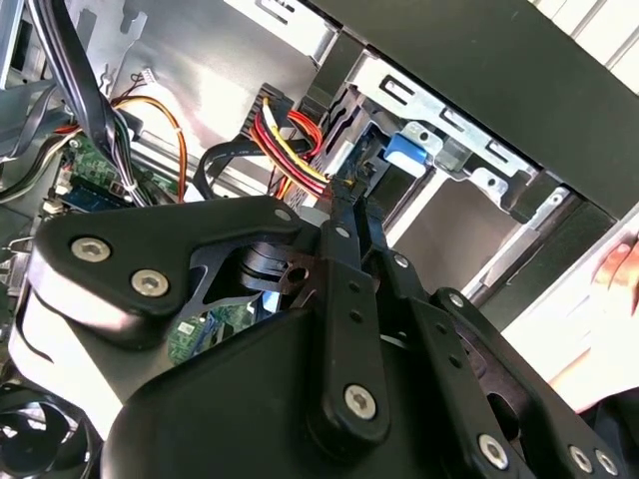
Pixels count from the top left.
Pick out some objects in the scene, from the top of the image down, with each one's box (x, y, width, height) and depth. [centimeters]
black cable: [27, 0, 122, 206], 16.2 cm
metal drive bracket: [68, 0, 80, 97], 21.7 cm
metal drive bracket: [225, 0, 113, 66], 12.3 cm
metal drive bracket: [347, 52, 190, 127], 13.1 cm
black cable: [0, 85, 57, 74], 20.9 cm
multicolored wire bundle: [250, 98, 78, 101], 15.8 cm
orange wire: [288, 111, 35, 46], 18.8 cm
blue plastic latch: [384, 133, 44, 45], 15.1 cm
black cable: [0, 136, 60, 66], 29.5 cm
green circuit board: [69, 136, 109, 62], 29.7 cm
green circuit board: [168, 304, 87, 61], 38.1 cm

